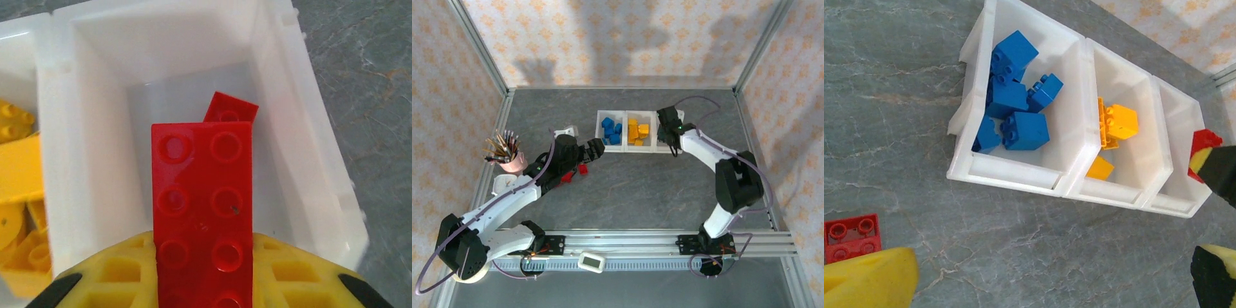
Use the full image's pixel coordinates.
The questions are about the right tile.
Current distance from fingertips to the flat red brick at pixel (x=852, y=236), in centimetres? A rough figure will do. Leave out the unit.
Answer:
17
